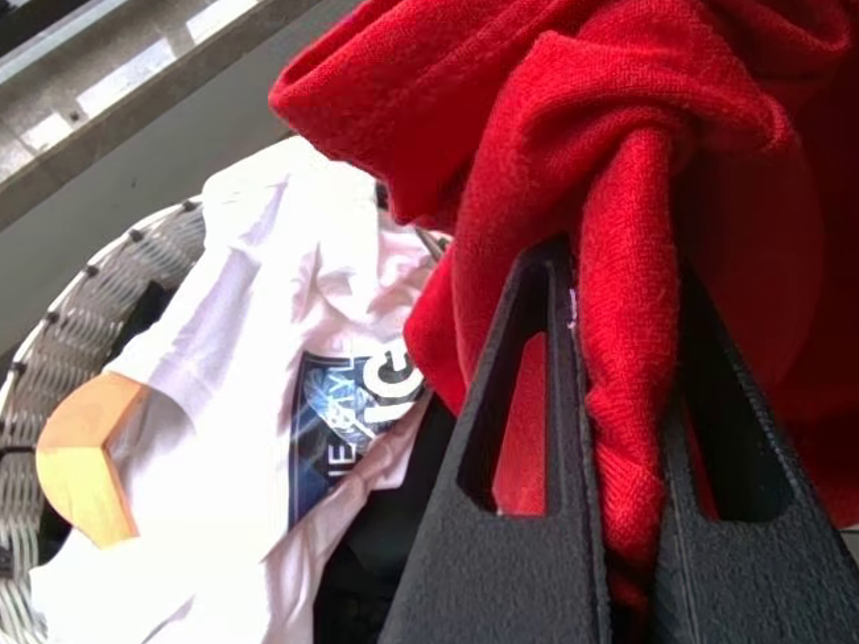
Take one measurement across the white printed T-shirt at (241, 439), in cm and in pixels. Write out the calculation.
Physical size ≈ 21.0 cm
Opposite edges: (82, 385), (386, 489)
Size in pixels = √((386 − 82)² + (489 − 385)²) = 321 px
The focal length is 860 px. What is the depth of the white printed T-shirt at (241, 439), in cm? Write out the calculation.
Distance from the camera = focal length × physical size ÷ size in pixels = 860 × 21.0 ÷ 321 = 56.3 cm
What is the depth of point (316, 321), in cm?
58.4
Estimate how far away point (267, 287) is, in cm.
58.8
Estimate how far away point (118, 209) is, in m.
0.817
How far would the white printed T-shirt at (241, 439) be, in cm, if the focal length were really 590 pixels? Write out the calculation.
Distance from the camera = focal length × physical size ÷ size in pixels = 590 × 21.0 ÷ 321 = 38.6 cm
